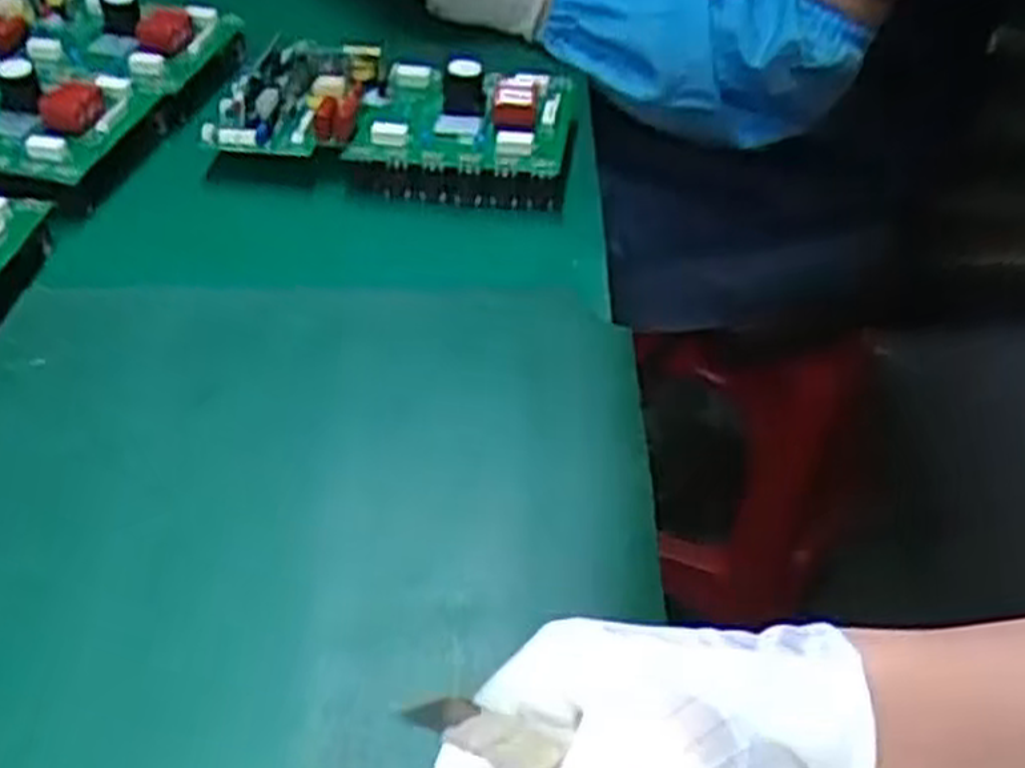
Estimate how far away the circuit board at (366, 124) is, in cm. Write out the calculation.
Edge pixels: (219, 98), (575, 142)
Physical size ~ 23.1 cm
Size in pixels = sqrt((575 - 219)**2 + (142 - 98)**2) = 359 px
Focal length ~ 1060 px
Distance = focal length * physical size / size in pixels = 1060 * 23.1 / 359 = 68.2 cm
